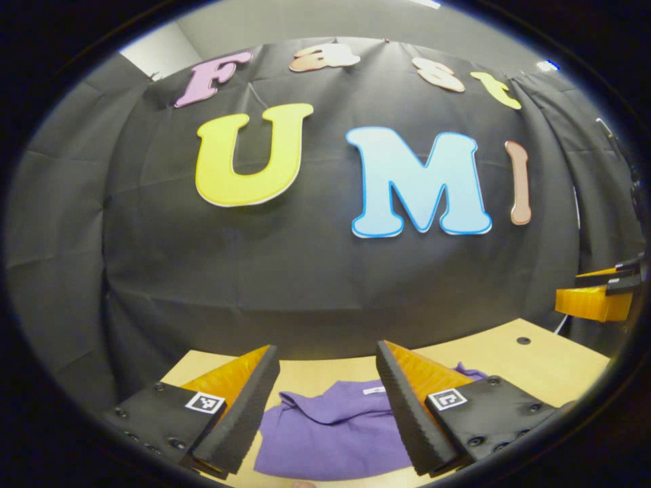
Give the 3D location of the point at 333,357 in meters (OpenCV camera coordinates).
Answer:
(0.025, 0.370, 0.545)

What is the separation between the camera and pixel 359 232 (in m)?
0.52

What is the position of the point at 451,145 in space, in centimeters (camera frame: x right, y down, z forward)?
(36.6, -32.7, 49.0)

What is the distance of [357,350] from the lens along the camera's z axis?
54.4cm

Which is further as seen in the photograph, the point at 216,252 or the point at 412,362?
the point at 216,252

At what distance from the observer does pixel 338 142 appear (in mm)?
539

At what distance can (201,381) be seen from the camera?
0.07 m

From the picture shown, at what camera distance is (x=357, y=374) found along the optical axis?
469 millimetres

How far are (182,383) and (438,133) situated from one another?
1074 mm

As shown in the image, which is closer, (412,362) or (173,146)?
(412,362)

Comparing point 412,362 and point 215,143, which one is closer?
point 412,362

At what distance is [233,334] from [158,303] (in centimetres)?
30.7

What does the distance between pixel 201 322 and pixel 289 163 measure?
587 millimetres

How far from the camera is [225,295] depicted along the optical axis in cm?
53.8

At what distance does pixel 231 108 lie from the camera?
1.876 ft

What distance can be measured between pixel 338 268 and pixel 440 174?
0.40m

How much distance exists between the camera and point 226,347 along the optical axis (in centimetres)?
54.2
